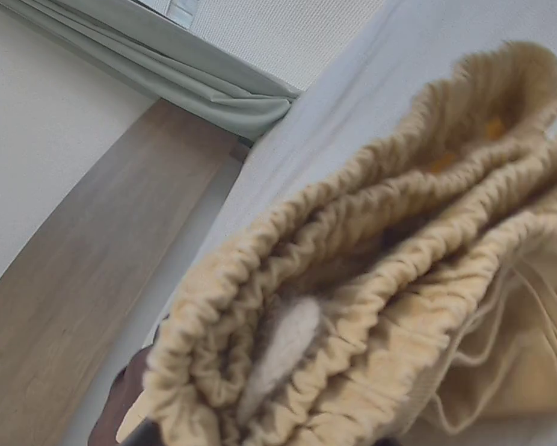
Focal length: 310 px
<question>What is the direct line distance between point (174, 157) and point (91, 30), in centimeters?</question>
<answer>Best guess: 63.1 cm.</answer>
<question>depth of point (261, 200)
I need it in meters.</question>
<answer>Maybe 0.605 m.</answer>
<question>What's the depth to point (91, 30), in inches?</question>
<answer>Estimated at 38.0 in.</answer>
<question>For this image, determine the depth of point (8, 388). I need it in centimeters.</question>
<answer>I'd say 61.4 cm.</answer>
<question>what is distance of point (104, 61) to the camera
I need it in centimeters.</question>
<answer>Depth: 104.4 cm.</answer>
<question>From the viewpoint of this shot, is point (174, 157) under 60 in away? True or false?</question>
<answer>true</answer>
